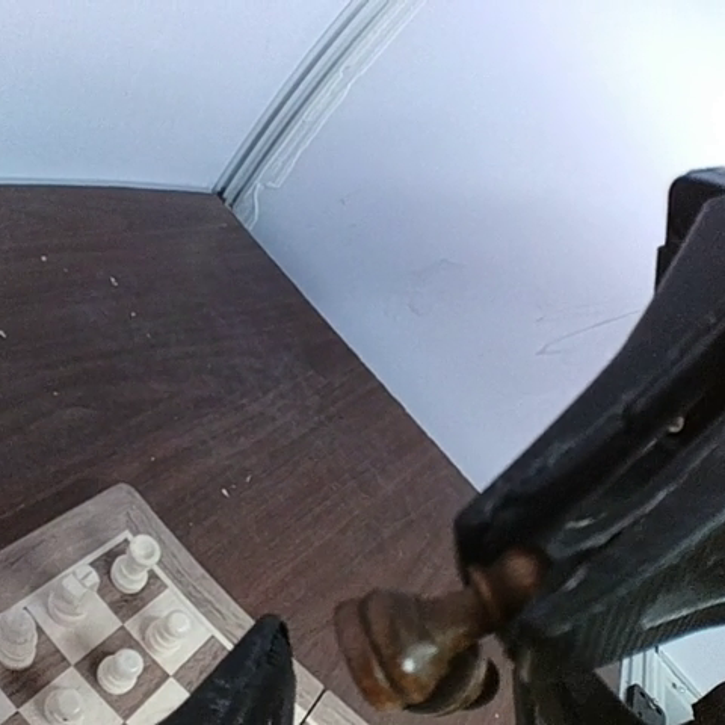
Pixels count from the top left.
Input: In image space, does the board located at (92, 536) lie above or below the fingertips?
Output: above
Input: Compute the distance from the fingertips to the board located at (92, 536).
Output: around 0.171 m
